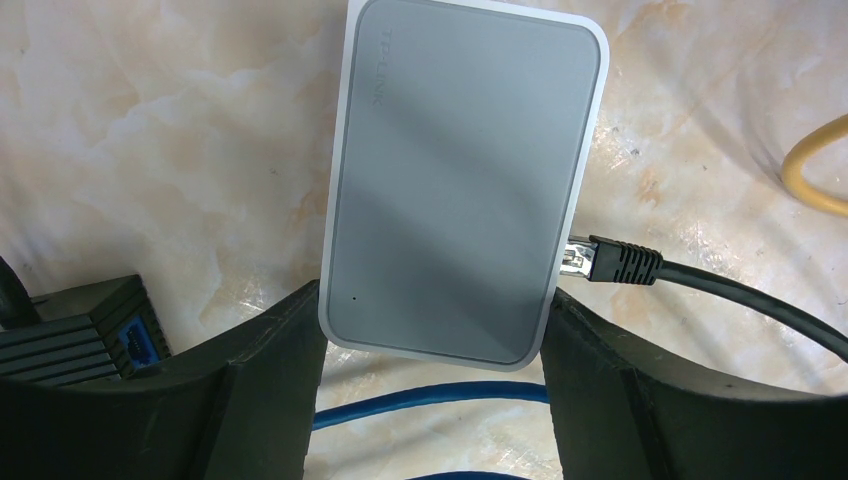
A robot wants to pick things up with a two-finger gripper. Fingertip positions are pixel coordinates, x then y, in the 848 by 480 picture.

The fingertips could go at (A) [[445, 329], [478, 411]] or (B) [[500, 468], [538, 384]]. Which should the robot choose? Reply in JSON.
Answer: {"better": "A", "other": "finger_hits_object"}

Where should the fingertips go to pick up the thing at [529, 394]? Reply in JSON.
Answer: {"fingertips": [[420, 343], [429, 407]]}

